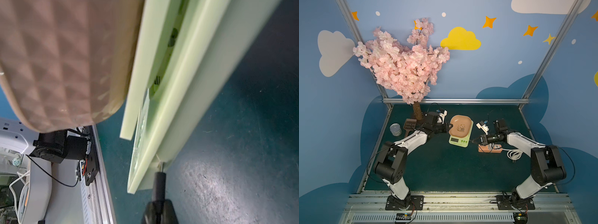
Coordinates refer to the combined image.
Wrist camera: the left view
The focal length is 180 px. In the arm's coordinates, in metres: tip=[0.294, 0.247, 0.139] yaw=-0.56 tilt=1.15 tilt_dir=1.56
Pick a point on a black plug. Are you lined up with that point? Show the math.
Black plug: pixel (159, 183)
Going straight down, the gripper lands at: (260, 209)
Gap right in the picture ≈ 0.007 m (as if seen from straight overhead; perspective puts the point's pixel left of the landing spot)
Gap up in the picture ≈ 0.014 m
Picture right, in the arm's axes = (cos(yaw), sin(yaw)) = (cos(-0.56), sin(-0.56)) = (0.847, -0.531)
Picture up, in the arm's axes = (-sin(yaw), cos(yaw)) = (0.531, 0.847)
Move = gap right × picture right + gap up × picture up = 0.007 × (0.847, -0.531) + 0.014 × (0.531, 0.847) = (0.013, 0.008) m
New position = tip + move = (0.294, 0.247) + (0.013, 0.008) = (0.307, 0.255) m
Distance to move = √(0.013² + 0.008²) = 0.015 m
Lined up (within 0.02 m)? 0.015 < 0.02, so yes
